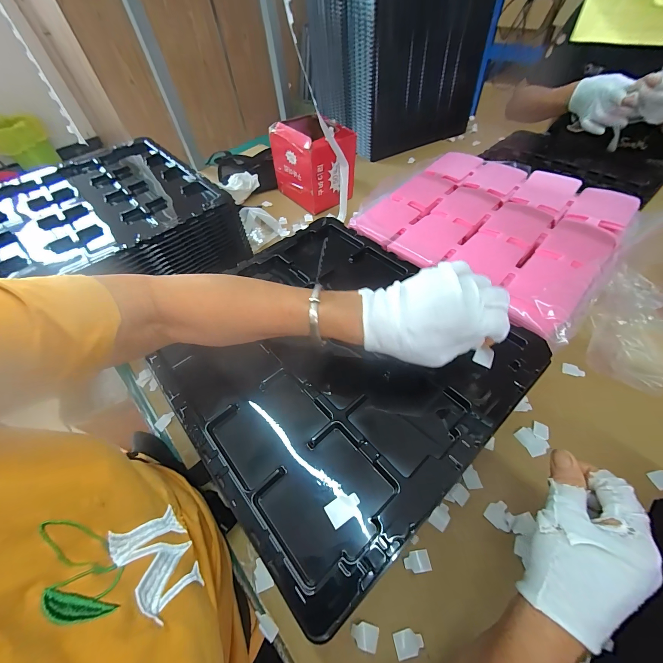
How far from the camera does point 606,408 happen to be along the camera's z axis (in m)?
0.378

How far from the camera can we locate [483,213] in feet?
1.457

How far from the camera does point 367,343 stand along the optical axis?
26.8 cm

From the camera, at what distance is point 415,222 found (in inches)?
17.74

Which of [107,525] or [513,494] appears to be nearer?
[107,525]

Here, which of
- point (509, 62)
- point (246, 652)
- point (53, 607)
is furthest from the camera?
point (509, 62)

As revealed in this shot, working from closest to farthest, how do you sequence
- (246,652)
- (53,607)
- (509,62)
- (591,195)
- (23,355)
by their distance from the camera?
(53,607)
(23,355)
(246,652)
(591,195)
(509,62)

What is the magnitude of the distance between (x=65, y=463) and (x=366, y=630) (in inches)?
11.43

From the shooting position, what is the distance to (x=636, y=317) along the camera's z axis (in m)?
0.436

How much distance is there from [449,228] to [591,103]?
1.696 feet

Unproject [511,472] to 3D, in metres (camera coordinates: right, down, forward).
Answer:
(0.207, 0.163, 0.345)

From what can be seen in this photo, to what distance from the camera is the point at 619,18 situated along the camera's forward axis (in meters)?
0.192

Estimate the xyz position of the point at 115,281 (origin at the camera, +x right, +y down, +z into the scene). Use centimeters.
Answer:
(-18.6, -4.3, 25.8)

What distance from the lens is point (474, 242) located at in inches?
16.19

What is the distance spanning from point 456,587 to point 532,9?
1.824 meters

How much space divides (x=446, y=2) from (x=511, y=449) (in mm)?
894

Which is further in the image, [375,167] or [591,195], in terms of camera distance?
[375,167]

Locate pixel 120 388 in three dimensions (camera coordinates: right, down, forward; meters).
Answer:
(-0.303, 0.082, 0.429)

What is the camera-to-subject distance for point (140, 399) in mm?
428

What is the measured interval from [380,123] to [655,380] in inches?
36.12

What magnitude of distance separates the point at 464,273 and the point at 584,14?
0.583 feet

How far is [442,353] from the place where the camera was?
252mm

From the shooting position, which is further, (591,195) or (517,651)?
(591,195)
